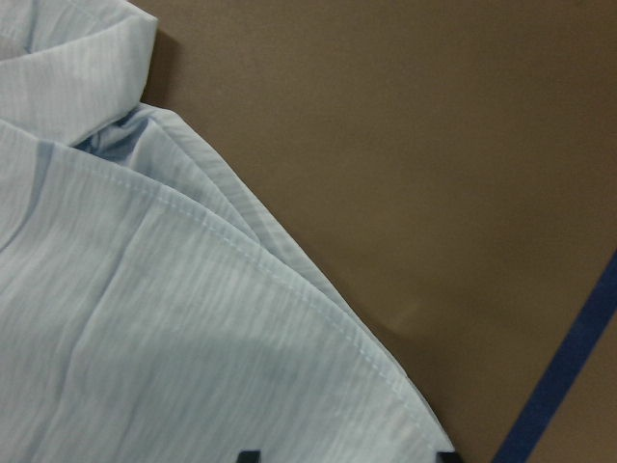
Operator: How far back from the lens is the spot at pixel <517, 293>? Answer in cm. Answer in JSON.
Robot: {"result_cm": 17}
Operator: How far back from the lens is the spot at pixel <259, 25>? Answer in cm. Answer in JSON.
Robot: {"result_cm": 19}
Operator: How far back from the lens is the spot at pixel <156, 280>? Answer in cm. Answer in JSON.
Robot: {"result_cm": 18}
